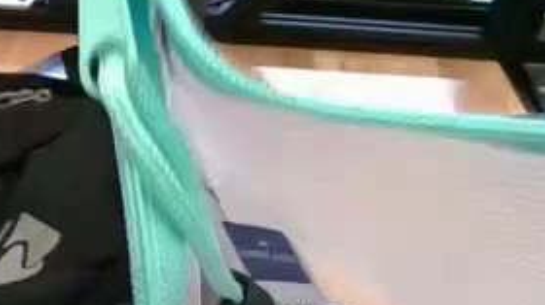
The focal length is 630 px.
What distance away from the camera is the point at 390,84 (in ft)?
1.77

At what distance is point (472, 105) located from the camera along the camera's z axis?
528mm

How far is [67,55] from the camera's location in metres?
0.51

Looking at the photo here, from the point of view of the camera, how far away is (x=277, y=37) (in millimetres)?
569

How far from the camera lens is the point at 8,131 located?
1.196ft

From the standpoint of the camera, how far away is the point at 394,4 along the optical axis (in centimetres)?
59.8

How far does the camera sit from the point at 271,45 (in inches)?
22.49

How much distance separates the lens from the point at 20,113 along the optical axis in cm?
37.2
